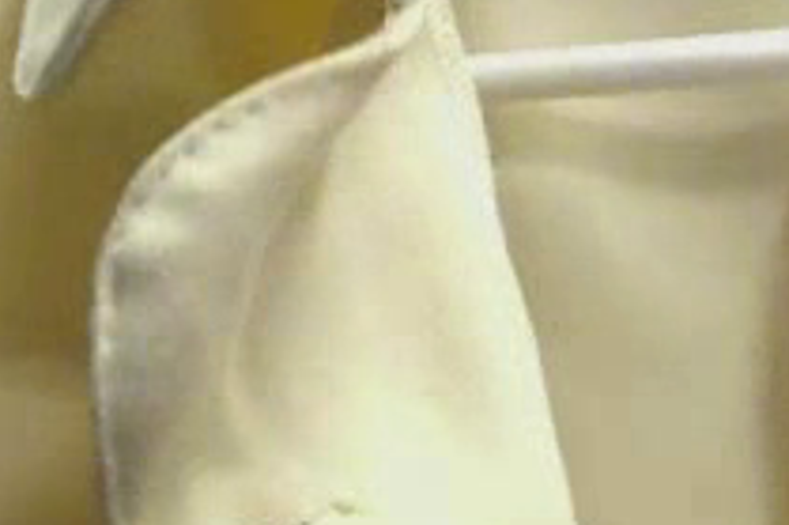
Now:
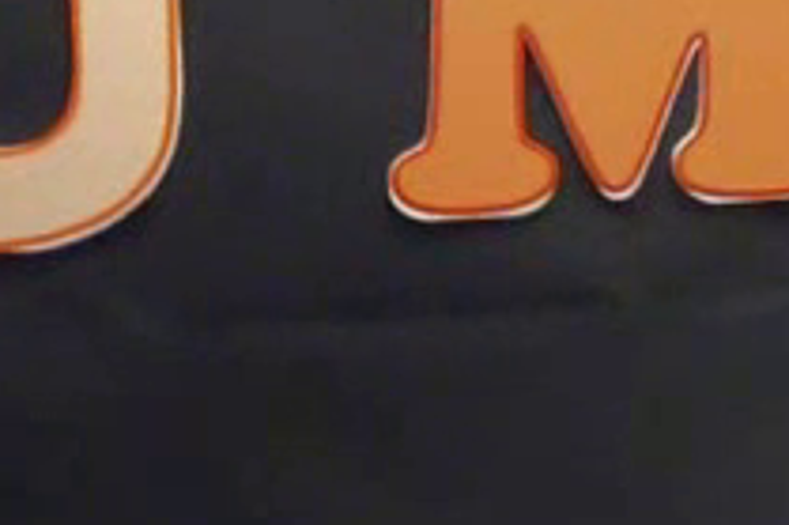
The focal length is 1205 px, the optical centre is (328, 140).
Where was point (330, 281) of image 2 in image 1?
hidden
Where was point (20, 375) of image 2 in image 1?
out of view
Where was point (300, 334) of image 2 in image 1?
hidden
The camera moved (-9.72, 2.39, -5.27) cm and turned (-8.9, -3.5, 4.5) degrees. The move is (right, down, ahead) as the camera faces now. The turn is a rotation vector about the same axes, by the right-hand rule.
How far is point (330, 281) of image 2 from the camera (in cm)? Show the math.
Match in image 1: hidden, so can't triangulate
Depth ≈ 74.8 cm
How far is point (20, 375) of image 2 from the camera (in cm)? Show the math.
Match in image 1: out of view, so can't triangulate
Depth ≈ 74.5 cm
